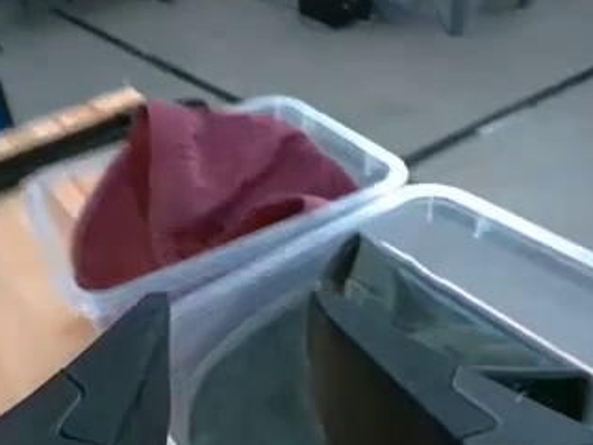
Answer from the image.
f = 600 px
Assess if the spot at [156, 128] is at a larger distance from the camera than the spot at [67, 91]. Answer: No
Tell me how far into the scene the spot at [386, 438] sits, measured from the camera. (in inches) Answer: It's roughly 3.0 in from the lens.
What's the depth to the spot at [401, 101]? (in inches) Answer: Roughly 111.7 in.
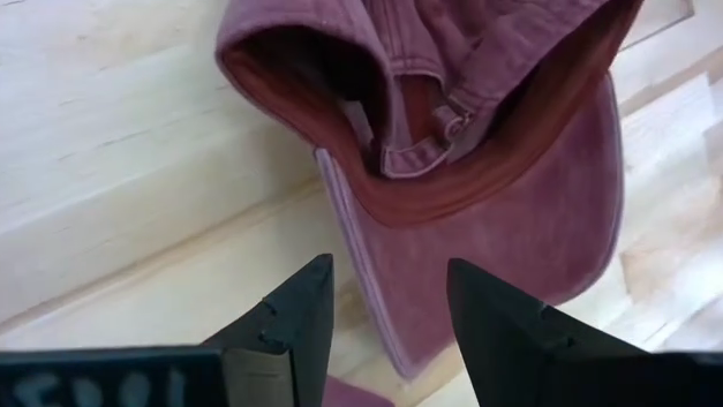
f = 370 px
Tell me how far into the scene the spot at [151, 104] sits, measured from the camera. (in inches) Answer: It's roughly 7.0 in from the lens.
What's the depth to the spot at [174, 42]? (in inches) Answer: Roughly 7.1 in.
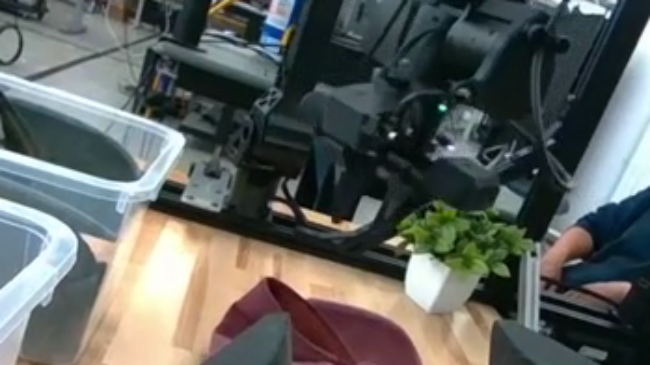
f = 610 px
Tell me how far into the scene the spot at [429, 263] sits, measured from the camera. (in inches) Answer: It's roughly 27.5 in from the lens.
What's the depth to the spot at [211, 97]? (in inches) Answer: Roughly 39.9 in.
